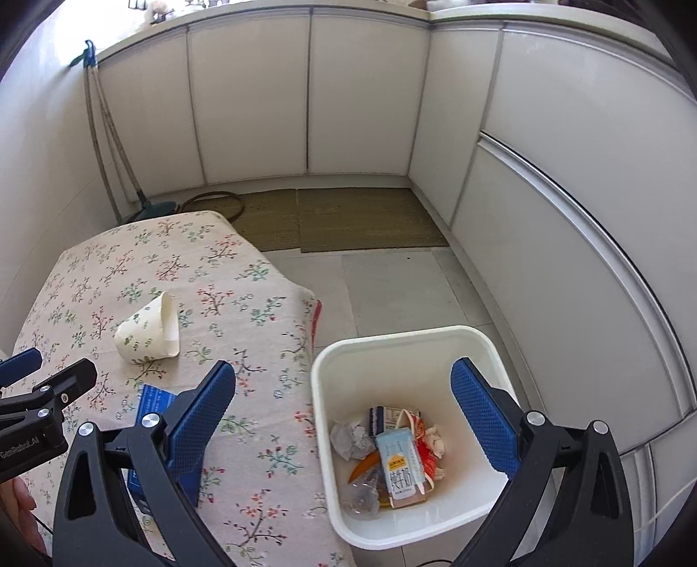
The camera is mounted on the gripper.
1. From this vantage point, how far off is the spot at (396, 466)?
around 31.2 centimeters
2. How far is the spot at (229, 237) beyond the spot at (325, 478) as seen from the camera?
around 22.6 centimeters
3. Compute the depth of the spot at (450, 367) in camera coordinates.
around 34.5 centimeters
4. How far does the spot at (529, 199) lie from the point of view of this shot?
around 42.0 centimeters
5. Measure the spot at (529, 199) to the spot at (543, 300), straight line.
around 20.1 centimeters
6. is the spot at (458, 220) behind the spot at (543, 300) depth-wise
yes
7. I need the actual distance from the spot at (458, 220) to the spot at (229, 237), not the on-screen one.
around 60.3 centimeters
